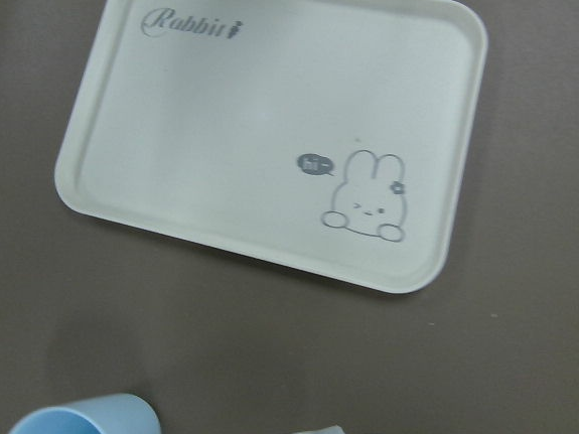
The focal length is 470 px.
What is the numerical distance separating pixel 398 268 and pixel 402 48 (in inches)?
6.52

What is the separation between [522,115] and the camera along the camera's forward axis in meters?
0.33

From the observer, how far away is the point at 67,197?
0.36m

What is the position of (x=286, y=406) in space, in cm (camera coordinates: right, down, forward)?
(-0.2, 12.5, 31.1)

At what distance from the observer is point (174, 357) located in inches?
12.93

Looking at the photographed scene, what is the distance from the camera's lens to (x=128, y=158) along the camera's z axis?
14.34 inches

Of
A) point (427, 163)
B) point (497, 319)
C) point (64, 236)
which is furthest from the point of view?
point (64, 236)

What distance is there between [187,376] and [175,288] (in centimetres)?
6.1

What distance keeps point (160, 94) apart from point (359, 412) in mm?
278

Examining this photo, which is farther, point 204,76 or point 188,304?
point 204,76

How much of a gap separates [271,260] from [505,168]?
17.4 cm

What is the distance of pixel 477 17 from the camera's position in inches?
13.57

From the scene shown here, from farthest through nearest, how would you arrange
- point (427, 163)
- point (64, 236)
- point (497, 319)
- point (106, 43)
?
point (106, 43) → point (64, 236) → point (427, 163) → point (497, 319)

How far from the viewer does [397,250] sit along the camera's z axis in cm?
31.9

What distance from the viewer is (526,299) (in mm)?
302

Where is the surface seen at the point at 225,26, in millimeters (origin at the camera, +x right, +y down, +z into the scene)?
(-52, -155, 376)

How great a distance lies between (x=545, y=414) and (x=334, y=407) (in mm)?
129

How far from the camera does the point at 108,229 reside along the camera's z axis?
356 millimetres

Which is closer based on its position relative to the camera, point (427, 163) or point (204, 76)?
point (427, 163)

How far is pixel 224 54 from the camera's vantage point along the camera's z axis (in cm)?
37.1

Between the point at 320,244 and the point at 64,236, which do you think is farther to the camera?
the point at 64,236

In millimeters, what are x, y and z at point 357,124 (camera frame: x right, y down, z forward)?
(51, -68, 342)

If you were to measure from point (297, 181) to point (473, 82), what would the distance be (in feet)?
0.48
